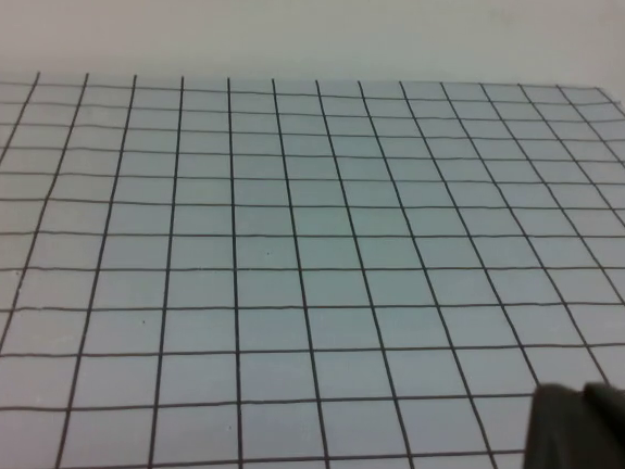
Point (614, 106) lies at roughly 76.9 cm from the camera.
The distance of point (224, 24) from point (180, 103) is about 9.8 cm.
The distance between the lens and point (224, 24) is 68.7 cm.
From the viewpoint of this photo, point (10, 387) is 37.9 cm away.
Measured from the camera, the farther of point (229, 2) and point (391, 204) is point (229, 2).
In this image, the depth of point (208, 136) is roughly 62.1 cm.
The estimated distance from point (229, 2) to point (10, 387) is 44.5 cm.
